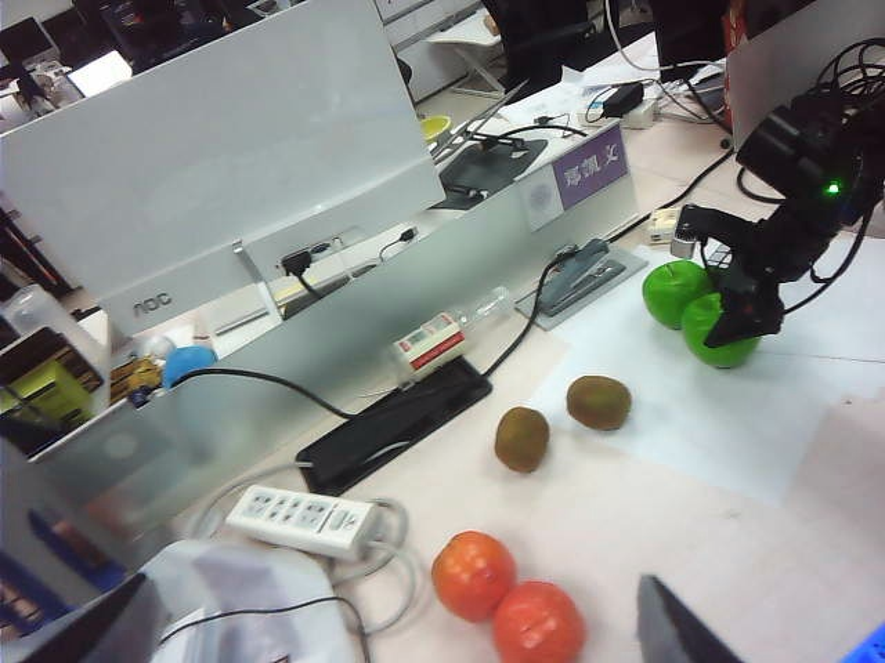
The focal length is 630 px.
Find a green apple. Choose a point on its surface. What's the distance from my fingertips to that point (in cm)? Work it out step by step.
Where the fingertips would meet: at (392, 584), depth ≈ 9.5 cm
Green apple: at (678, 282), depth ≈ 74.2 cm
Ahead = object depth − fingertip depth = 74.2 − 9.5 = 64.7 cm
Right of the fingertips ≈ 27.3 cm
Down from the fingertips ≈ -9.8 cm
Total distance = √(ahead² + right² + down²) = √(64.7² + 27.3² + (-9.8)²) = 70.9 cm
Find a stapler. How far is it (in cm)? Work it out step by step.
Location: (588, 270)
Edge pixels: (564, 262), (586, 293)
Size in pixels = √((586 − 564)² + (293 − 262)²) = 38 px
Physical size ≈ 5.3 cm
Distance from the camera = focal length × physical size ÷ size in pixels = 630 × 5.3 ÷ 38 = 87.9 cm
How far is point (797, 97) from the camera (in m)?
1.043
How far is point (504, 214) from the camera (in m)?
0.874
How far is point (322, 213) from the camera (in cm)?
91.2
